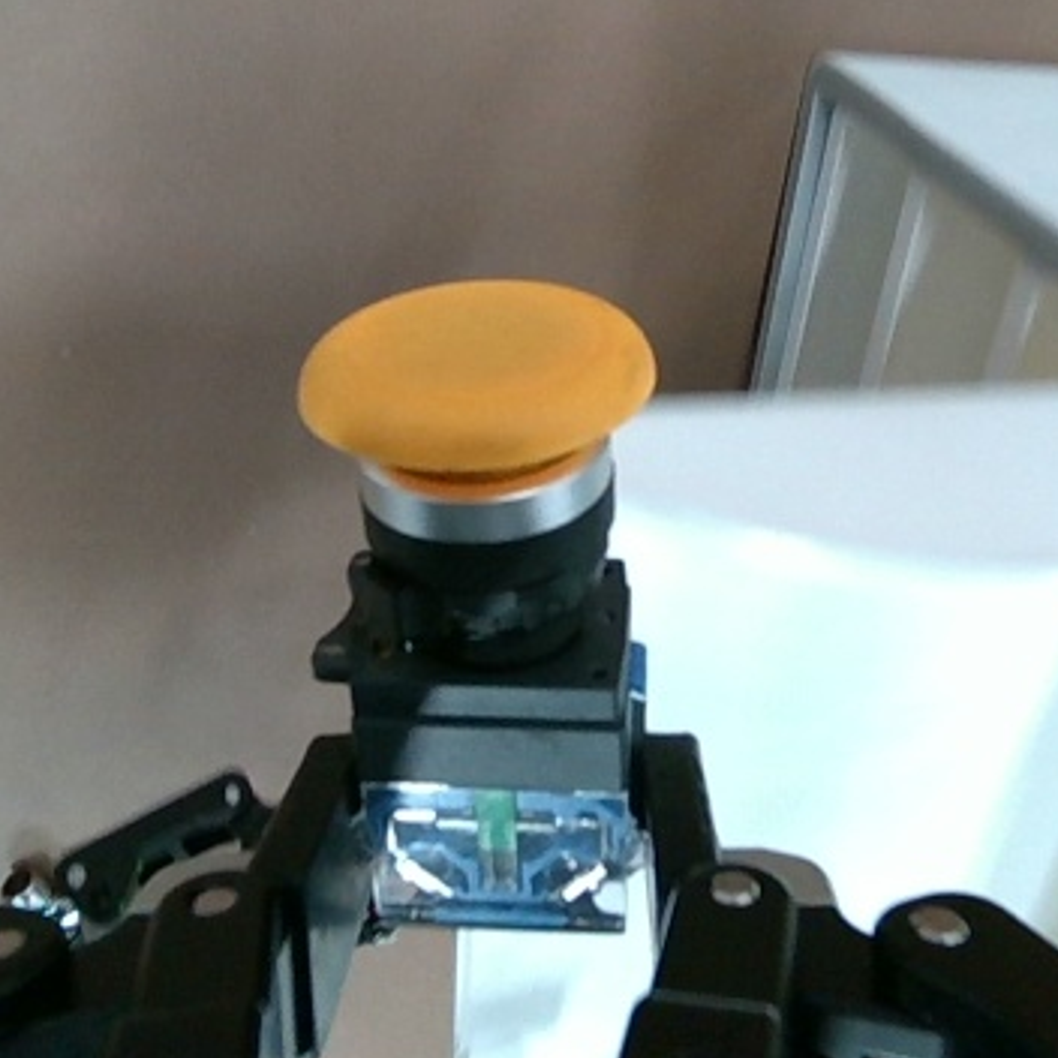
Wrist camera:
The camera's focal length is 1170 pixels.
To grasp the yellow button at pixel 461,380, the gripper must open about 1.5 inches.
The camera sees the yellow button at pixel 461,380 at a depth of 5.0 inches.
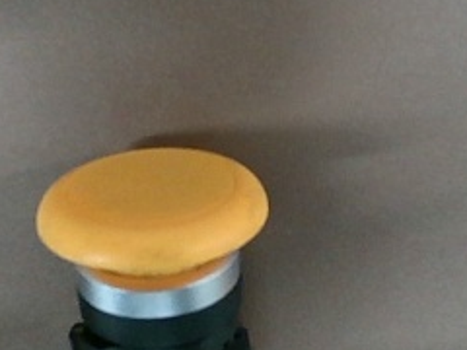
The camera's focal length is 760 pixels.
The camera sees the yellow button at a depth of 5.0 inches.
